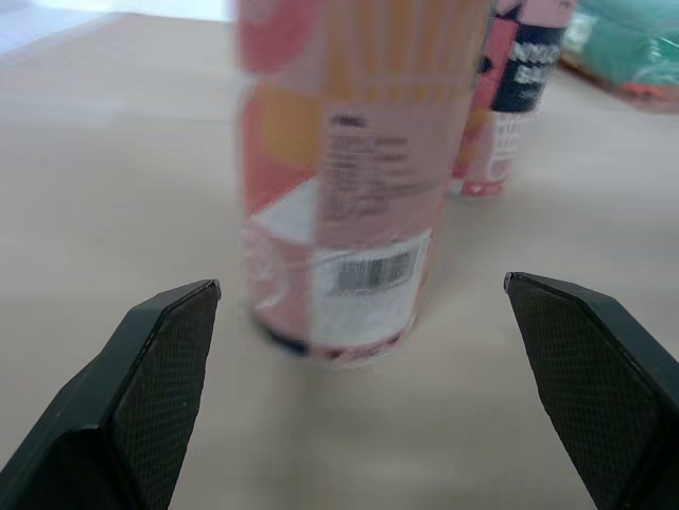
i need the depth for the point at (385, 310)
It's about 13.7 centimeters away.
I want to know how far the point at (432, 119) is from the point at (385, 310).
Roughly 6.3 centimeters in a straight line.
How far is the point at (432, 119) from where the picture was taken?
Depth: 10.1 centimeters.
